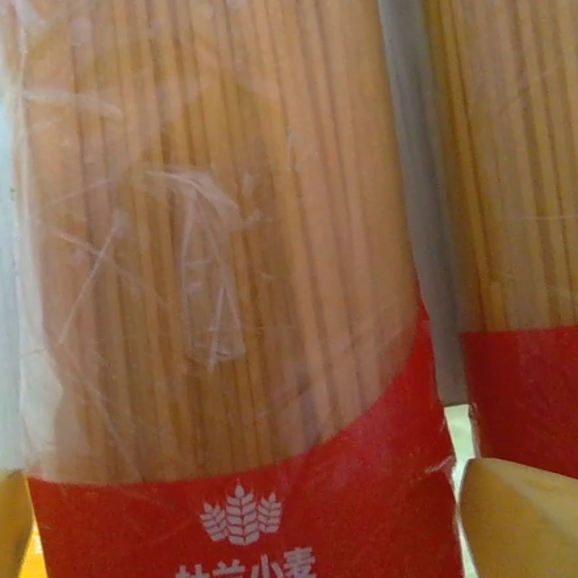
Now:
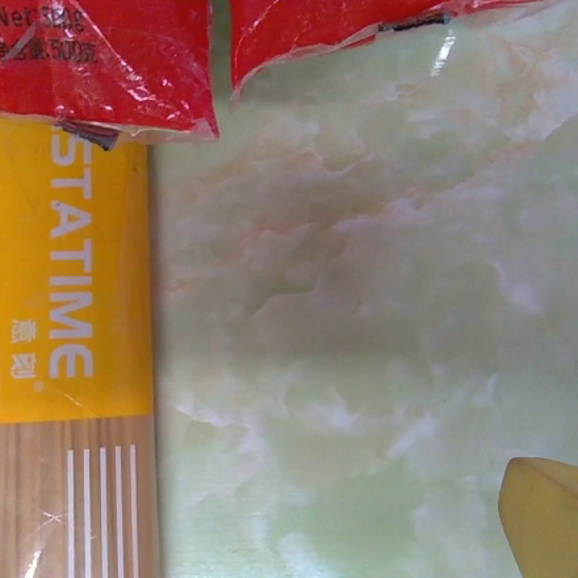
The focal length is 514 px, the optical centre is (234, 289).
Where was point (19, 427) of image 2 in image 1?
out of view
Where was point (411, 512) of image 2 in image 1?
out of view
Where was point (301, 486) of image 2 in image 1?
out of view
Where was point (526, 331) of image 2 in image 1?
out of view
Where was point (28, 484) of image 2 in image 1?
out of view
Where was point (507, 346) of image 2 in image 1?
out of view
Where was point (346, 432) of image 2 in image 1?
out of view
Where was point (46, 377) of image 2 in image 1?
out of view
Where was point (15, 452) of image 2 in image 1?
out of view
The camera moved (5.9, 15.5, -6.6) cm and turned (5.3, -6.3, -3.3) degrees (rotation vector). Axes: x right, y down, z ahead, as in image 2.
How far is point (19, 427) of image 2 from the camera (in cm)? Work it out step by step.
Match in image 1: out of view, so can't triangulate
Depth by eye ≈ 18.6 cm
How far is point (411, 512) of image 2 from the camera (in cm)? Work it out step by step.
Match in image 1: out of view, so can't triangulate
Depth by eye ≈ 19.6 cm
